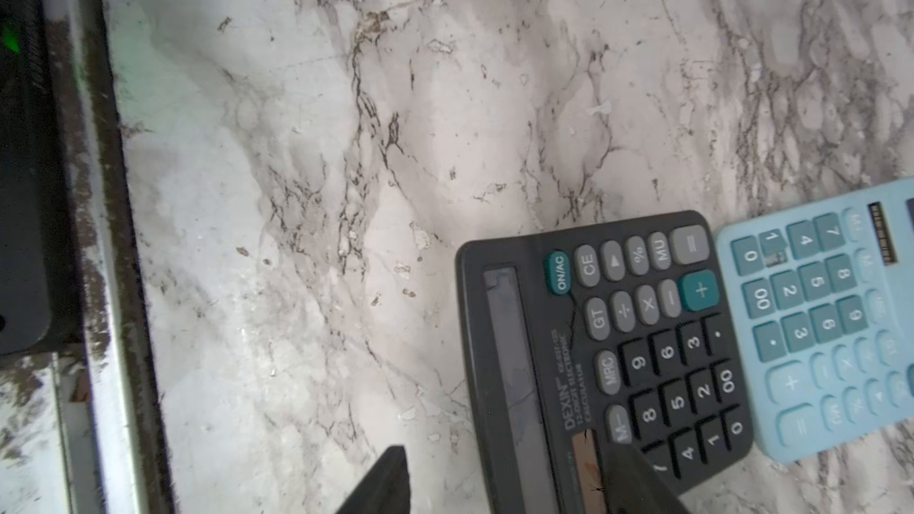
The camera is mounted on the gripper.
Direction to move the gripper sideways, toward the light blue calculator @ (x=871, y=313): right.
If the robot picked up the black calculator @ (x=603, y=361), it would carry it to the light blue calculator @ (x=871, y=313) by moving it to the right in the frame.
